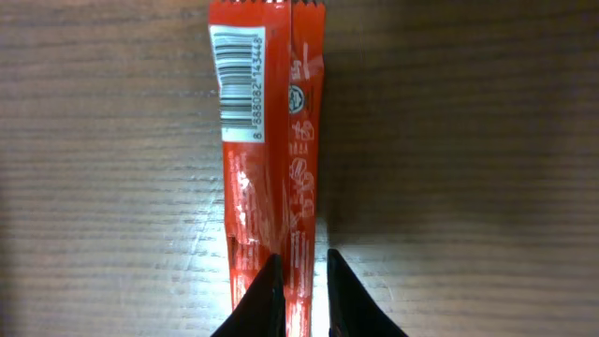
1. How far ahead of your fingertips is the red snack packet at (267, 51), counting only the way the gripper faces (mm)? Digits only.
19
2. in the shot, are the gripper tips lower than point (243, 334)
no
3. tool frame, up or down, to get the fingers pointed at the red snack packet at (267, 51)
up
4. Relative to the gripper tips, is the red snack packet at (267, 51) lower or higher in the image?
higher
